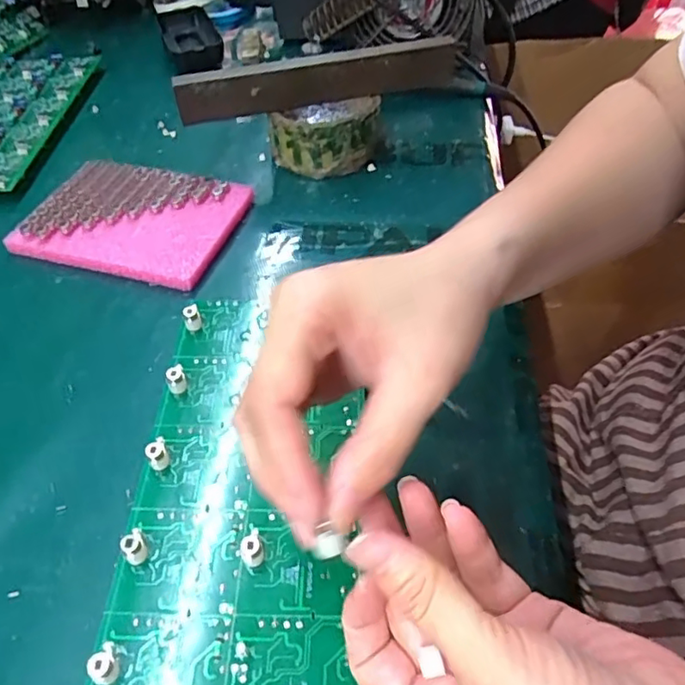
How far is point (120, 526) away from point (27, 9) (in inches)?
23.65

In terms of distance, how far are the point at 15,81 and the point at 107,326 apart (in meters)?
0.336

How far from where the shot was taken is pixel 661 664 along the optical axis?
172 mm

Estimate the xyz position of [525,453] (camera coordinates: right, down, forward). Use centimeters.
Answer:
(9.3, 5.7, 29.6)

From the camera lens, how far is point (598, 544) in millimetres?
350

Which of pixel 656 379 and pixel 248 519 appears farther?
pixel 656 379

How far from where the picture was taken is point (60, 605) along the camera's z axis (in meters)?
0.249

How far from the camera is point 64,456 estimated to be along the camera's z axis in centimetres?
29.6

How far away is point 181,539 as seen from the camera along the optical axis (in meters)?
0.260

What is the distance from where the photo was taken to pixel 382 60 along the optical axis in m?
0.429

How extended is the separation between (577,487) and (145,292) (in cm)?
31.4

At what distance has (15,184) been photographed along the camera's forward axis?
0.441 meters

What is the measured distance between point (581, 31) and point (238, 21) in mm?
653

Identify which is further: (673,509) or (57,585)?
(673,509)

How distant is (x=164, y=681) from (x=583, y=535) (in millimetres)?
258

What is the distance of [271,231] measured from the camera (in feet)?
1.359

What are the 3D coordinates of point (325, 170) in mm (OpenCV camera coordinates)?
(-13, -133, 451)

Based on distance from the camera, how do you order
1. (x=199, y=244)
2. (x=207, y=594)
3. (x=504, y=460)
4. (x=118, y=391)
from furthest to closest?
(x=199, y=244)
(x=118, y=391)
(x=504, y=460)
(x=207, y=594)

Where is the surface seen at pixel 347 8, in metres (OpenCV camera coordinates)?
(0.004, -0.296, 0.516)

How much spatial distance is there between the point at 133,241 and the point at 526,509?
0.296 metres

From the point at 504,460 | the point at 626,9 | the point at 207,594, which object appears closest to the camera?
the point at 207,594

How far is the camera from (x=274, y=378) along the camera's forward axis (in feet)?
0.614
